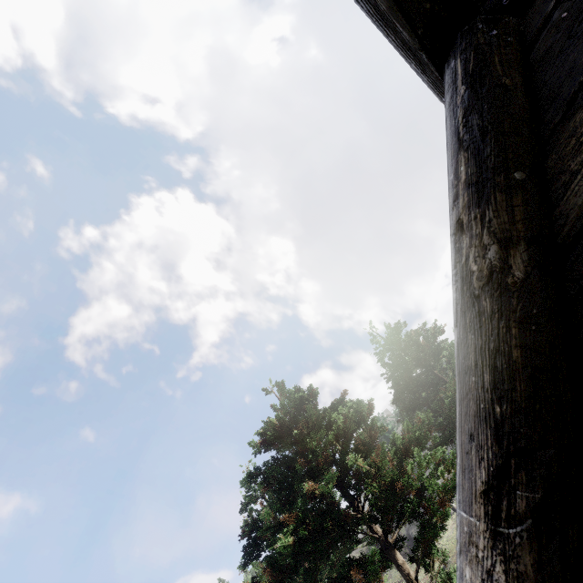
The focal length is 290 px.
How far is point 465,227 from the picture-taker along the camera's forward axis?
1.35 meters

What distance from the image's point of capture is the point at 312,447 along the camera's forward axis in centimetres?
677

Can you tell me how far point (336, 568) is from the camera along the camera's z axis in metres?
12.4

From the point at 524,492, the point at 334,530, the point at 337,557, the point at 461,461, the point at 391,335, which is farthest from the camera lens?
the point at 391,335

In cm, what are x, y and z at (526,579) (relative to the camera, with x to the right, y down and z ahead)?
(75, 92, 93)

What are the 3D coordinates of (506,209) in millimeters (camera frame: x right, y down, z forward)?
(913, -349, 1235)

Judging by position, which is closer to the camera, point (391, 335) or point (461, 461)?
point (461, 461)

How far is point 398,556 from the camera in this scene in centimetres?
650

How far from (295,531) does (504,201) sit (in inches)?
258

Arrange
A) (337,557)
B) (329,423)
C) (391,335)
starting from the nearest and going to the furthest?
(329,423)
(337,557)
(391,335)

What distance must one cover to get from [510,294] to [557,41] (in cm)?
126

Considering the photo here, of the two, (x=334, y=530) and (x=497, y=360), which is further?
(x=334, y=530)

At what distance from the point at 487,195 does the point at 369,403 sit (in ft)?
25.3

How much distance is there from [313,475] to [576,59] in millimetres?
7415

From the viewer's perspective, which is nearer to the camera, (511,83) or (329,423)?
(511,83)

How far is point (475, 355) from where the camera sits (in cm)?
117

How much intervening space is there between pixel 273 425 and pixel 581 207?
7.90 meters

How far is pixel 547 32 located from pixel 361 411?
7100 millimetres

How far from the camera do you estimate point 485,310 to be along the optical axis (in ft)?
3.88

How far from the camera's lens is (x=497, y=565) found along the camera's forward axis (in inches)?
38.4

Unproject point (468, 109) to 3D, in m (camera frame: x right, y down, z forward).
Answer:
(0.88, -0.90, 1.45)

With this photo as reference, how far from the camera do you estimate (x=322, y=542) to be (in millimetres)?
5688

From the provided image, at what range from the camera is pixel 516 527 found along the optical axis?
0.96 m
